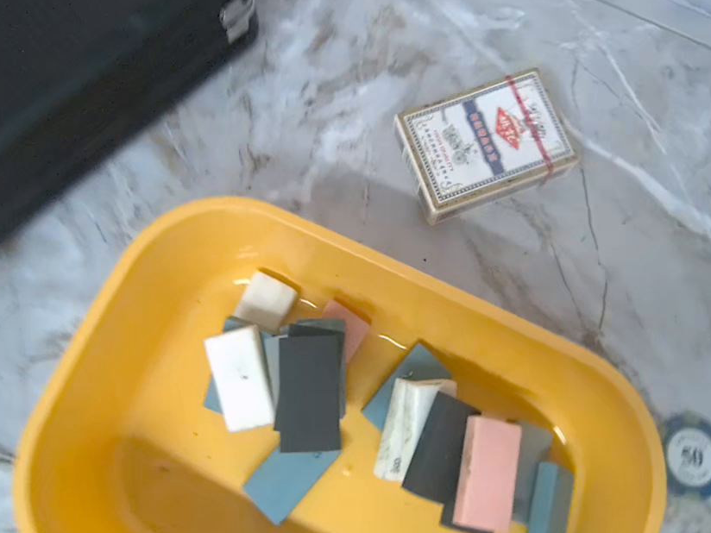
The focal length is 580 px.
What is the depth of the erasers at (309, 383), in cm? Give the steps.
Actual size: about 5.1 cm
Edges: (307, 452), (311, 328)
Size in the image = sqrt((311 - 307)^2 + (452 - 328)^2) = 124 px
Depth = focal length * actual size / size in the image = 580 * 5.1 / 124 = 23.9 cm
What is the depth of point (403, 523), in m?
0.283
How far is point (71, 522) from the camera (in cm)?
24.0
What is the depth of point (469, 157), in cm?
31.5
